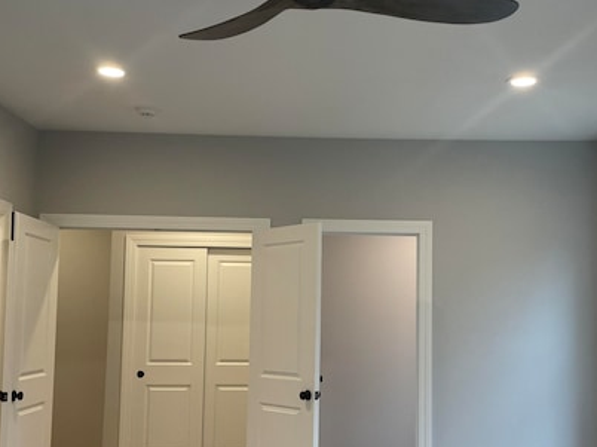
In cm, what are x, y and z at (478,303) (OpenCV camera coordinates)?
(126, 56, 427)

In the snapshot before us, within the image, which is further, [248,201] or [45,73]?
[248,201]

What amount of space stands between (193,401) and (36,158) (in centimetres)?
233

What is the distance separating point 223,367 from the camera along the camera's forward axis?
5441mm

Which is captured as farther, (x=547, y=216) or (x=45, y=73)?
(x=547, y=216)

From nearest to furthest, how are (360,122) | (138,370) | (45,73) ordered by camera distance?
(45,73) → (360,122) → (138,370)

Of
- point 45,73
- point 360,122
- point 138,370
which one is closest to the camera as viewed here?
point 45,73

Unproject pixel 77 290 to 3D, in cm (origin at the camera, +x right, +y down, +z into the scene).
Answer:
(-207, 64, 604)

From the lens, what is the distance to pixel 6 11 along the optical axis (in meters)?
2.84

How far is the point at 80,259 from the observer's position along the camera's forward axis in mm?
6065

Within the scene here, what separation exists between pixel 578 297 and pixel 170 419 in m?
3.45

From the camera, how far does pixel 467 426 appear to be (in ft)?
13.6

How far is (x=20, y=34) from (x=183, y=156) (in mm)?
1591

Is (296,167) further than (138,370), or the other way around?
(138,370)

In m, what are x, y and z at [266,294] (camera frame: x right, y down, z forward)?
(-0.21, 0.48, 4.21)

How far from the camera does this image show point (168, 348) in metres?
5.43

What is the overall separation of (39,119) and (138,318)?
191 cm

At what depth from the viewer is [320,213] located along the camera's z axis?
4.43 meters

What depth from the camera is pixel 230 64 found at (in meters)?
3.28

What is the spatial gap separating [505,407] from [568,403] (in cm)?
43

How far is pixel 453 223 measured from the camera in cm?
437

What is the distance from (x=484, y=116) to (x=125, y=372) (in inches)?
140

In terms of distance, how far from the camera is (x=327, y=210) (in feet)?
14.6
